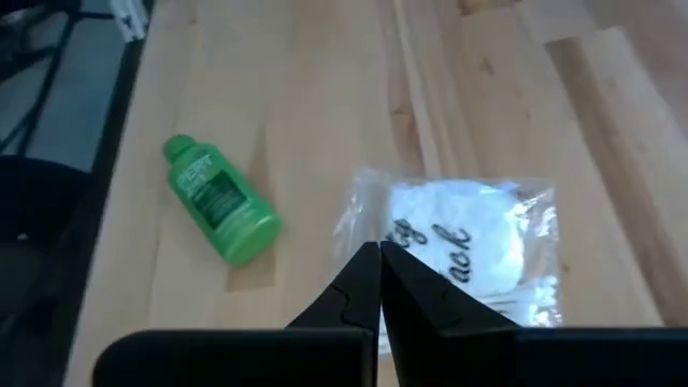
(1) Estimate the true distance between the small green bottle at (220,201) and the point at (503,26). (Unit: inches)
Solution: It comes to 8.4 inches.
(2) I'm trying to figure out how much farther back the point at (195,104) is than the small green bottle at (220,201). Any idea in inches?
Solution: Close to 2.9 inches.
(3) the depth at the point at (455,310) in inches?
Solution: 2.5 inches from the camera.
